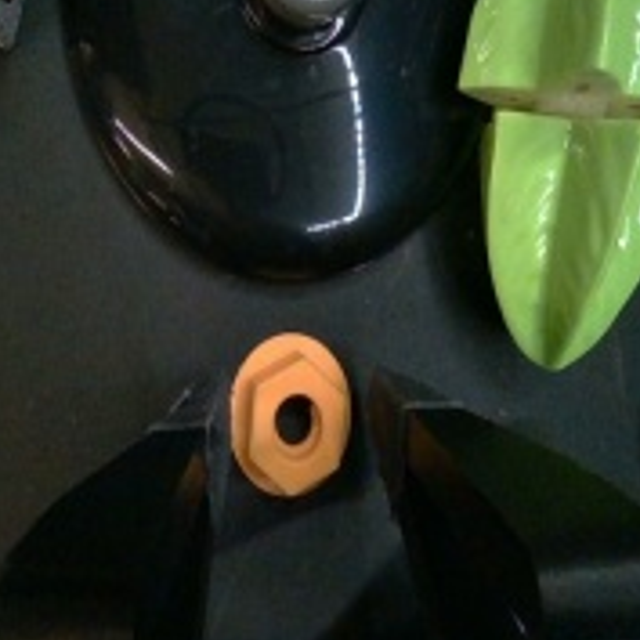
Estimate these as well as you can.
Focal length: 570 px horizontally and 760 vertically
farther object (point (x=56, y=620) | the black pot lid at pixel (x=280, y=56))	The black pot lid at pixel (x=280, y=56)
farther object (the yellow nut at pixel (x=291, y=417) | the split green vegetable at pixel (x=573, y=128))	The yellow nut
farther object (point (x=327, y=551) | point (x=88, y=562))	Point (x=327, y=551)
farther object (point (x=240, y=323) | point (x=605, y=518))	Point (x=240, y=323)
